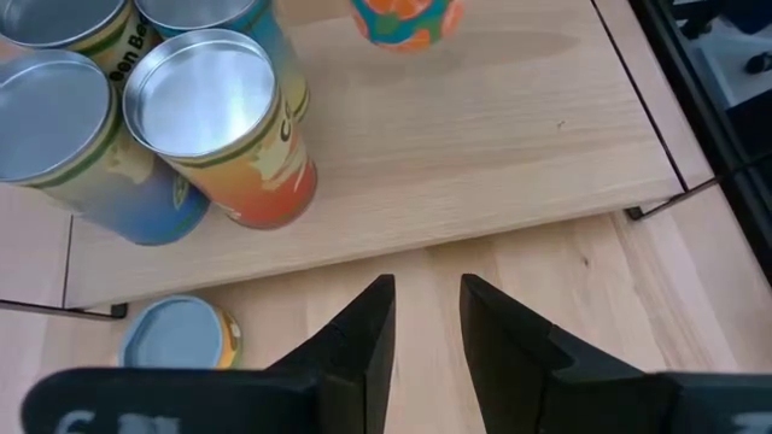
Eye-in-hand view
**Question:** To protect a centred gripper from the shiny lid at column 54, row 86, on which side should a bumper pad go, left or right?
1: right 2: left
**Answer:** 2

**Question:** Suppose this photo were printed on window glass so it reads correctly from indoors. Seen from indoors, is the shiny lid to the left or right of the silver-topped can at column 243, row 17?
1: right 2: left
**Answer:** 2

